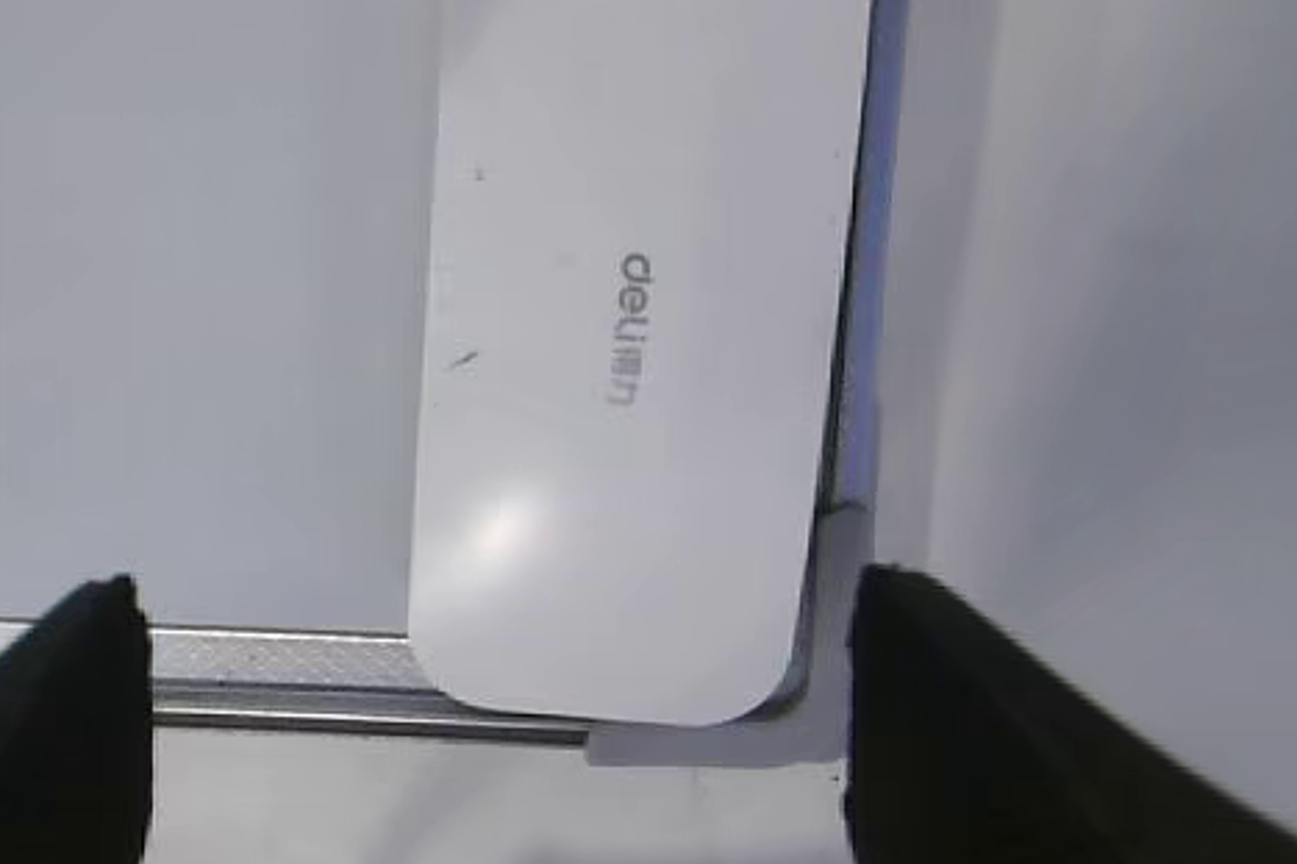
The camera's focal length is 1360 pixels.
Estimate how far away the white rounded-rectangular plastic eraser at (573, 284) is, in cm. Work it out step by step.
Physical span ≈ 6.2 cm
Edges: (430, 272), (837, 306)
Span in pixels = √((837 − 430)² + (306 − 272)²) = 408 px
Depth = focal length × physical span ÷ span in pixels = 1360 × 6.2 ÷ 408 = 20.7 cm
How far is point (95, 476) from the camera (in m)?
0.251
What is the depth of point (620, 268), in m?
0.205
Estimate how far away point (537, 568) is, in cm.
21.6
